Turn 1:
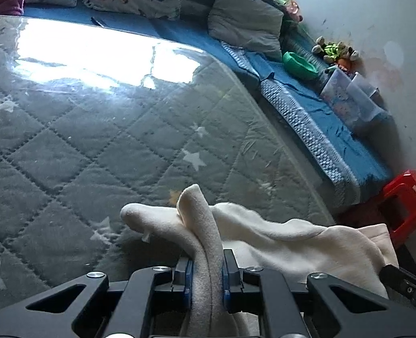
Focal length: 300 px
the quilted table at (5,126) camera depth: 22cm
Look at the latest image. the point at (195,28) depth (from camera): 174cm
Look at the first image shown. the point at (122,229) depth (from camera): 21cm
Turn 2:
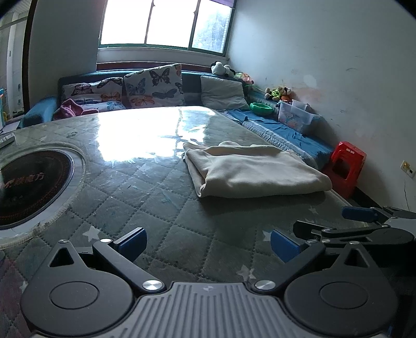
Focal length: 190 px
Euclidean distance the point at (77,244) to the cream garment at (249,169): 28cm
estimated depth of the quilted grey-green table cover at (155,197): 27cm
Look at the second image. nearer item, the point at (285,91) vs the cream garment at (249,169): The cream garment at (249,169)
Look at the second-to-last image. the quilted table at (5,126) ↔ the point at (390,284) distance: 38cm
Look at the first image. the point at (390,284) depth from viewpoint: 23cm
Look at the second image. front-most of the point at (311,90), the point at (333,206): The point at (333,206)
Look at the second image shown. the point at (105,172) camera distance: 29cm
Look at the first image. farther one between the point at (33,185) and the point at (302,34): The point at (302,34)
